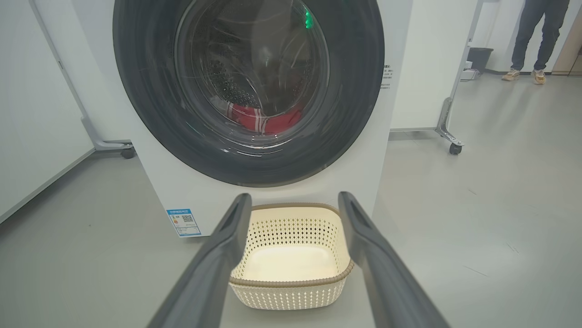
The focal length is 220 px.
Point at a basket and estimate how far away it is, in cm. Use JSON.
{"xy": [289, 274], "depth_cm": 56.7}
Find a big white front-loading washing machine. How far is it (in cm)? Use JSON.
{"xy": [251, 82], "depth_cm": 51.2}
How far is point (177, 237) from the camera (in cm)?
68.3
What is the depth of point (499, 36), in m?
2.475
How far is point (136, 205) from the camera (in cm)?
81.0
